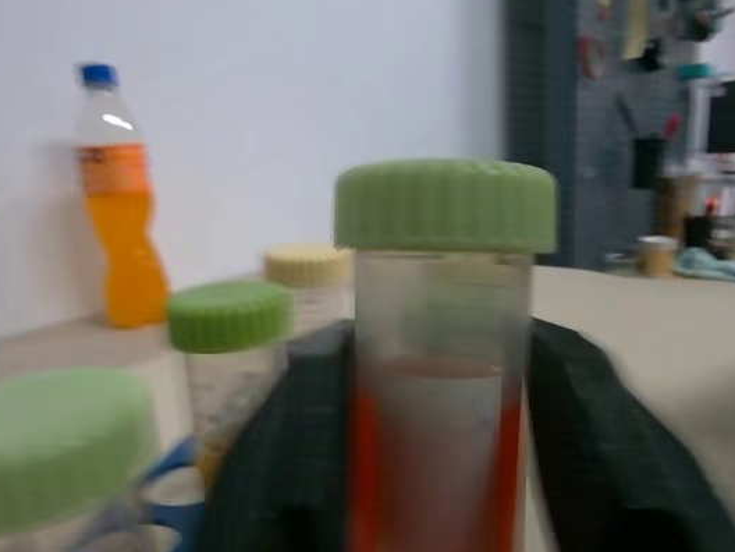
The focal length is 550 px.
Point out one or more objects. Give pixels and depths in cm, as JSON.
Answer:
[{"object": "green-capped red tube", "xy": [441, 414], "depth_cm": 8.6}]

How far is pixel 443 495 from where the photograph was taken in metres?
0.087

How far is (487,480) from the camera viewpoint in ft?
0.291

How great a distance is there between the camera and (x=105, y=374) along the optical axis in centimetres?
12.3

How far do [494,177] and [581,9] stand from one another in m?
1.097

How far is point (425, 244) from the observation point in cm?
8.1

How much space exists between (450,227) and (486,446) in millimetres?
37

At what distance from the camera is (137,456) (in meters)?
0.114

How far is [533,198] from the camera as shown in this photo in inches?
3.27

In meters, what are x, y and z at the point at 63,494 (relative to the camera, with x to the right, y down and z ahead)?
(-0.056, 0.040, 0.100)

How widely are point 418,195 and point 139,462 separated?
83mm

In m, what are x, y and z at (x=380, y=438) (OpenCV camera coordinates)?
(0.002, 0.027, 0.091)

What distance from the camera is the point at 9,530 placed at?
9.5cm

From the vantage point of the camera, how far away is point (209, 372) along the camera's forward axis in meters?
0.171

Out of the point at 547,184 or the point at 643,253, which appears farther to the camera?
the point at 643,253

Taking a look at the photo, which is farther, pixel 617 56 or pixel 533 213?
pixel 617 56

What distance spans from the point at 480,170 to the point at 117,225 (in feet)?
1.813

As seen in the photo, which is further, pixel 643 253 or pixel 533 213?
pixel 643 253
